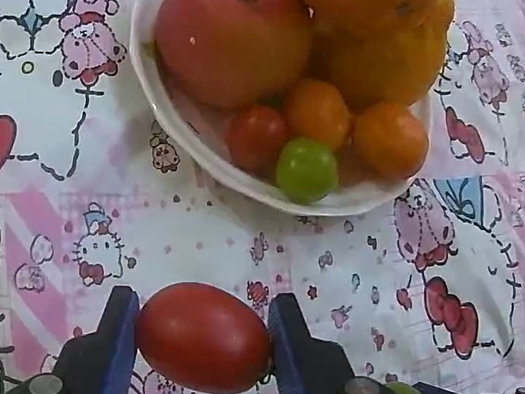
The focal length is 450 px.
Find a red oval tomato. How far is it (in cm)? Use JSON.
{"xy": [203, 338], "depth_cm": 10.7}
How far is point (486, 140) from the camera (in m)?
0.300
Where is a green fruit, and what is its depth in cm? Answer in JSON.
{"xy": [306, 170], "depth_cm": 20.6}
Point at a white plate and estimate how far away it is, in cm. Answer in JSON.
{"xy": [149, 89], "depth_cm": 21.5}
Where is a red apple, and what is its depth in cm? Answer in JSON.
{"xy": [232, 35], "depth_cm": 19.5}
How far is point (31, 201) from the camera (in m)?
0.200
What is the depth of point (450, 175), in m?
0.283
